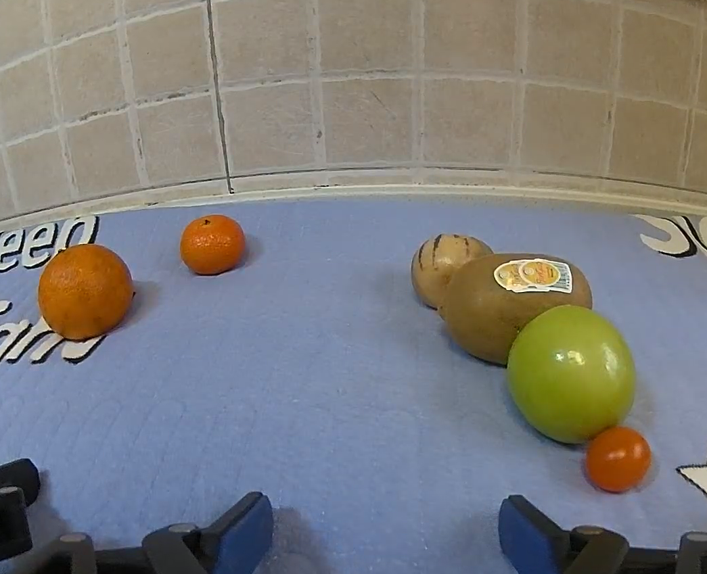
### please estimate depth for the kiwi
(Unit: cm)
19.9 centimeters.

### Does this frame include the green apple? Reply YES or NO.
YES.

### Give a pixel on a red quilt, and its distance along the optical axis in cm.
I'd need a view that shows the red quilt, and this one doesn't.

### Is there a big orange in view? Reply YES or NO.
YES.

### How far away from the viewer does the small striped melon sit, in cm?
24.9 centimeters.

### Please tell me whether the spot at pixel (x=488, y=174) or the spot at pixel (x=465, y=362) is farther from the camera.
The spot at pixel (x=488, y=174).

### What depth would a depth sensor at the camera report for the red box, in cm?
I can't find the red box in this picture.

